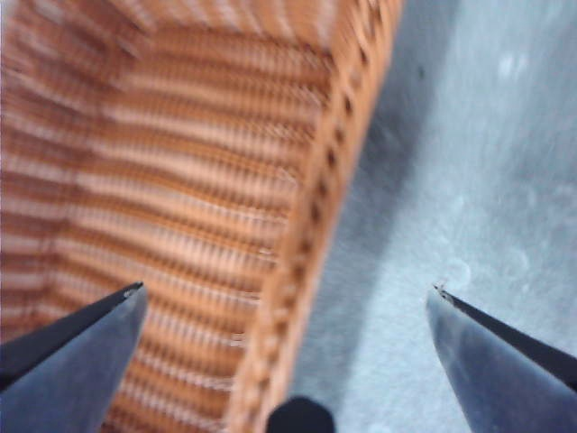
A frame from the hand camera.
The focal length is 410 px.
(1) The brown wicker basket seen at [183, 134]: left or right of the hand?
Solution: left
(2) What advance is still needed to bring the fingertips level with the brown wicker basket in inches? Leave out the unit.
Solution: 4.5
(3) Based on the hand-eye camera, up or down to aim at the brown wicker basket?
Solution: up
